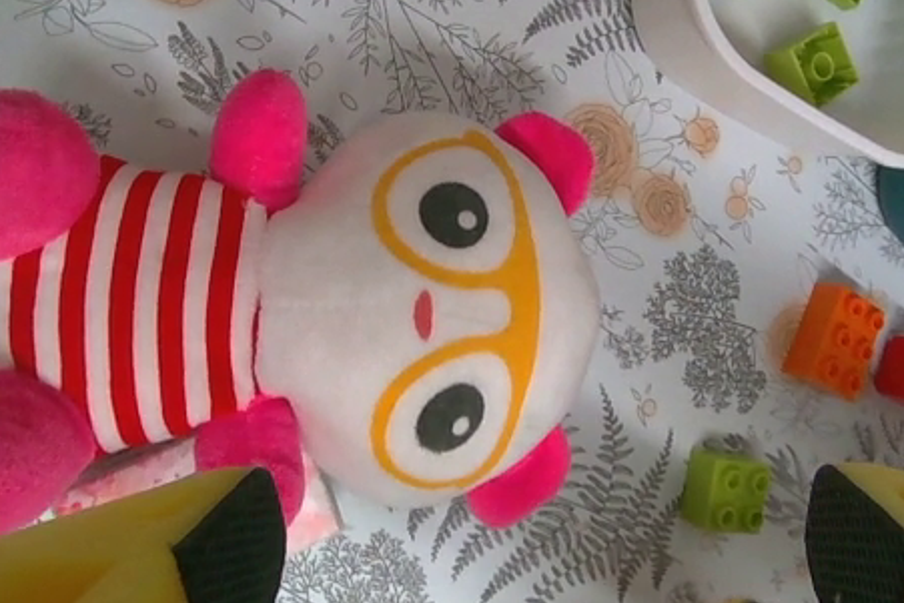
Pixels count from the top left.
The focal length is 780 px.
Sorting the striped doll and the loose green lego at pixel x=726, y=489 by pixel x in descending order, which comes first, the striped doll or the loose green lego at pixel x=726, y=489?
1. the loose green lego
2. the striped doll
1
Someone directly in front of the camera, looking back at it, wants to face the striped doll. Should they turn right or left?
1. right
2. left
1
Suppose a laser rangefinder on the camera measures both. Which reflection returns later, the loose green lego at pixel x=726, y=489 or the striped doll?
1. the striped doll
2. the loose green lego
2
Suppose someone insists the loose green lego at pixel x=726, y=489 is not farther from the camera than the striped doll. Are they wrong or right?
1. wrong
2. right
1
